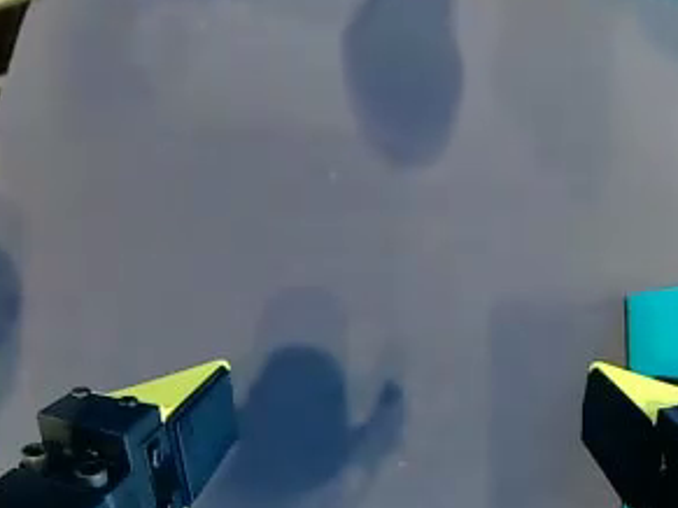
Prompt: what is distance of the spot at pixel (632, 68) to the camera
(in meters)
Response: Approximately 0.45 m

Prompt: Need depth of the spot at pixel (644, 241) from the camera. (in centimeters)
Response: Approximately 43 cm

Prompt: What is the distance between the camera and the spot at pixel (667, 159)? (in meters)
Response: Approximately 0.44 m

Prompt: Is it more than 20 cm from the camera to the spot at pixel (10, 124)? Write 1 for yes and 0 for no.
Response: 1

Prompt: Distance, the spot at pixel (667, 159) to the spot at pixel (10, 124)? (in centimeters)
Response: Approximately 70 cm

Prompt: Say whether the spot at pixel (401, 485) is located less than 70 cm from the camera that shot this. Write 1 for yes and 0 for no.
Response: 1

